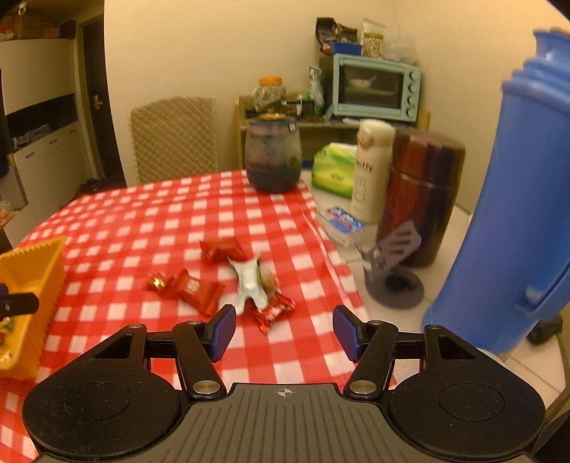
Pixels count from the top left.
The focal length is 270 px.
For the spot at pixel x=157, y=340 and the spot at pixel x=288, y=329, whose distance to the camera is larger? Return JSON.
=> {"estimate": "spot at pixel x=288, y=329"}
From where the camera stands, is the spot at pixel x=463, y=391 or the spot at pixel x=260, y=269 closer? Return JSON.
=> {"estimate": "spot at pixel x=463, y=391"}
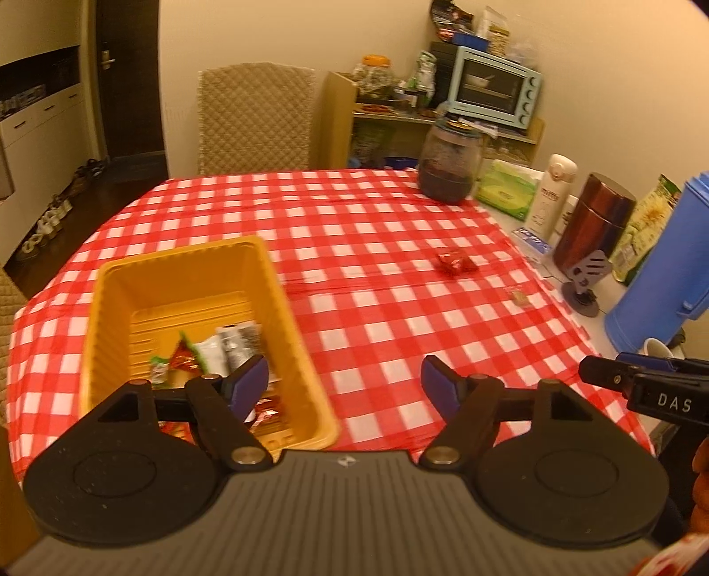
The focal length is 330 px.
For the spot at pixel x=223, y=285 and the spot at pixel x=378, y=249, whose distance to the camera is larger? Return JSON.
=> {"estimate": "spot at pixel x=378, y=249"}
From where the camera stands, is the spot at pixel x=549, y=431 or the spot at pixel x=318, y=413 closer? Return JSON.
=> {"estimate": "spot at pixel x=549, y=431"}
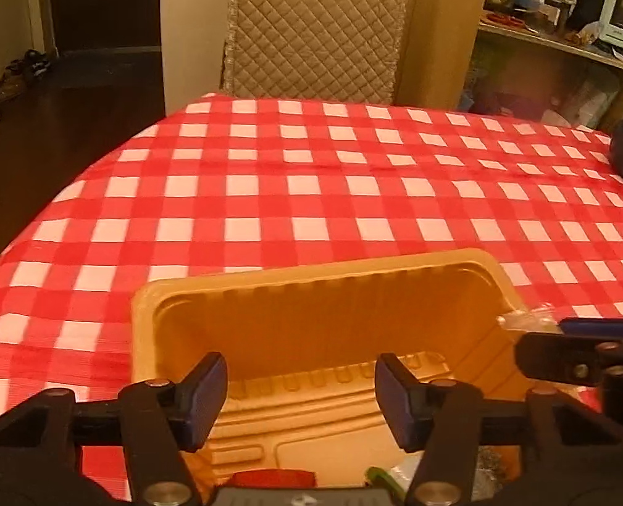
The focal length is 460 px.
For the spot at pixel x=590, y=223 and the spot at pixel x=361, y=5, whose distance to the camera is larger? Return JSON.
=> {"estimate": "spot at pixel x=361, y=5"}
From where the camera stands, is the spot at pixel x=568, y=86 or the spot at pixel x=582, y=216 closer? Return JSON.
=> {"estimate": "spot at pixel x=582, y=216"}
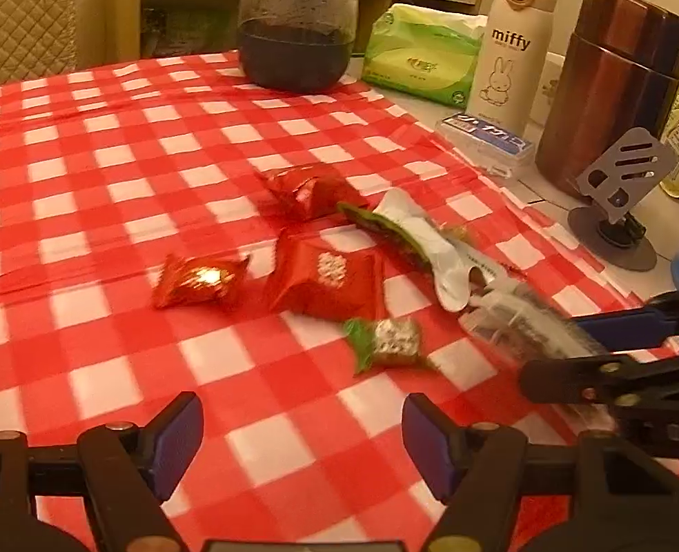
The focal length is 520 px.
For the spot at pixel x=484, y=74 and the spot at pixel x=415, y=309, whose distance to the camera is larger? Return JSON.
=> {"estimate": "spot at pixel x=484, y=74"}
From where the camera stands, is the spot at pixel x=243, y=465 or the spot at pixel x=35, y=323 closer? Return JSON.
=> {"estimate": "spot at pixel x=243, y=465"}
